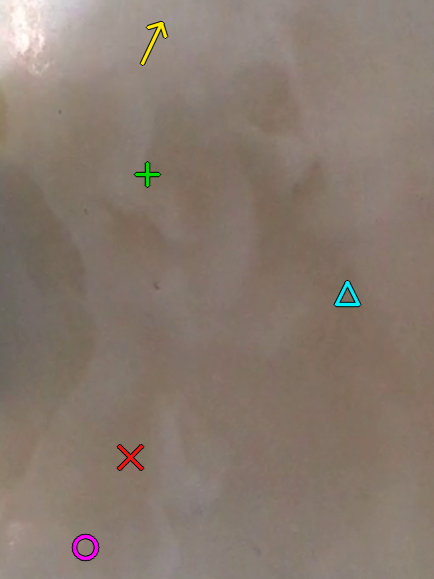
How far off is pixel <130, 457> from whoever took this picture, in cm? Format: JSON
{"answer_cm": 8.7}
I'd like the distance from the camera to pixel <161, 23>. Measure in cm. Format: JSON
{"answer_cm": 8.6}
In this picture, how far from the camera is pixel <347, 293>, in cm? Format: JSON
{"answer_cm": 8.0}
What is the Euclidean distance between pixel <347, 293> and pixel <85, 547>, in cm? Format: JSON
{"answer_cm": 4.7}
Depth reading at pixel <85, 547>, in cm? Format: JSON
{"answer_cm": 8.8}
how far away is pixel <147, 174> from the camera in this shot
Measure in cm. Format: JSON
{"answer_cm": 8.7}
